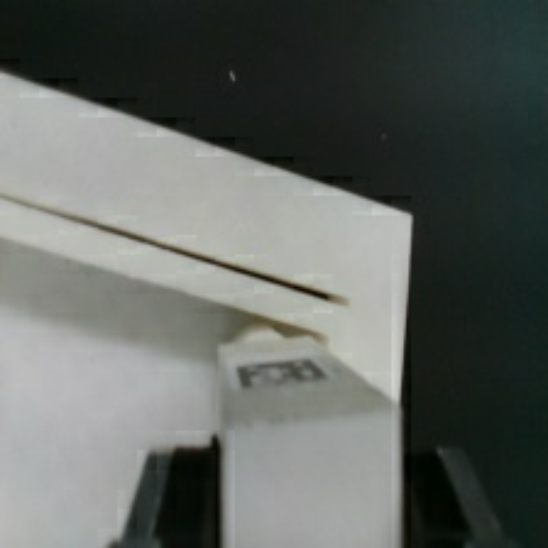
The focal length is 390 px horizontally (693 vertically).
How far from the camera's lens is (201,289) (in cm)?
12.1

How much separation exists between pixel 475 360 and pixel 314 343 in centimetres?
8.2

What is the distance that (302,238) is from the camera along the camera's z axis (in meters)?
0.125

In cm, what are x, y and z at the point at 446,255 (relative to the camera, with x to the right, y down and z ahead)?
(7.1, -0.3, 16.4)

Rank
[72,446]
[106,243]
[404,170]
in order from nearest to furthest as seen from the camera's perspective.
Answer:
[106,243] < [72,446] < [404,170]

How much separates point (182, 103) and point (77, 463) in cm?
8.4

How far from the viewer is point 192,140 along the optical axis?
120mm

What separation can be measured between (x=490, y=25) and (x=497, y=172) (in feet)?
0.118

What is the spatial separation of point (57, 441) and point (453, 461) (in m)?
0.131

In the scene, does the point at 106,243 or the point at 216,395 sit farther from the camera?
the point at 216,395

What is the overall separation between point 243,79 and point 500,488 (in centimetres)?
14.5

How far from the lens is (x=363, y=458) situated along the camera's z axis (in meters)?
0.067

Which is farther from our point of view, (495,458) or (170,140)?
(495,458)

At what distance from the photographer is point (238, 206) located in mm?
122

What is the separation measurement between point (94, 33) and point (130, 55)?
0.014 m

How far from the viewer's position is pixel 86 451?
14.2 cm

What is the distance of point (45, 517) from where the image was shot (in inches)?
5.49

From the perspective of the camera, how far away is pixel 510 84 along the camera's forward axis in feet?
0.553

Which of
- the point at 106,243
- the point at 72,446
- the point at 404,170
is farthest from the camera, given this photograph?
the point at 404,170

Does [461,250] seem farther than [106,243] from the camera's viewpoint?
Yes

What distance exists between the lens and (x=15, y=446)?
13.8 cm

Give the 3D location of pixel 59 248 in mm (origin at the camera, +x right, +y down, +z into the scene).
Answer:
(-65, -4, 116)

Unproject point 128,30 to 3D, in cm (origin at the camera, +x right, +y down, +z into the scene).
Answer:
(-5.7, -5.1, 14.7)
